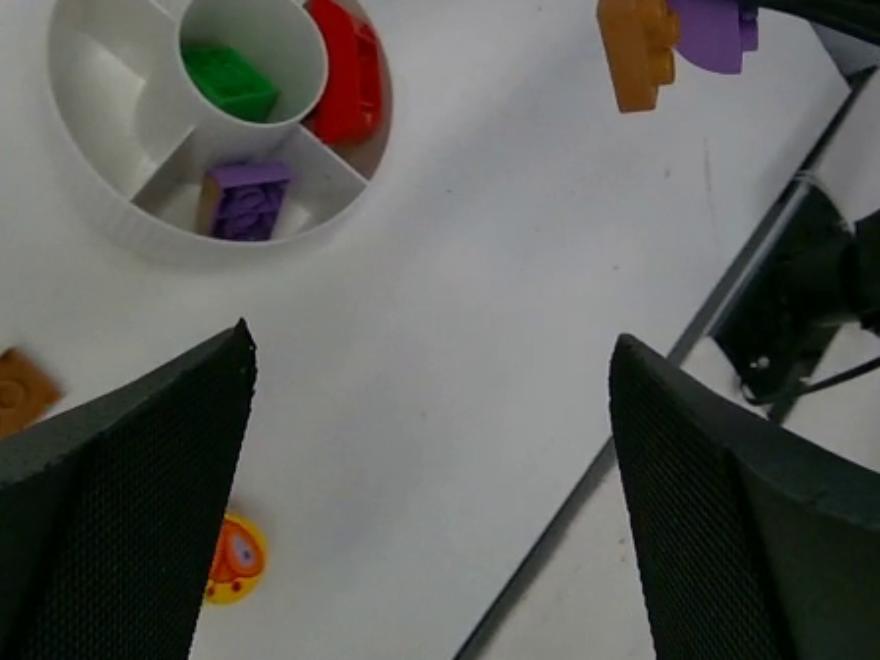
How far is the green lego at (226,79) beyond where the jaws currently end, along the gripper axis? Report lengths in inches. Leave out the unit.

7.7

Work out how far left or right the green lego at (226,79) is from the claw. Report lengths in inches. Leave out the unit. Count left as positive.

+3.9

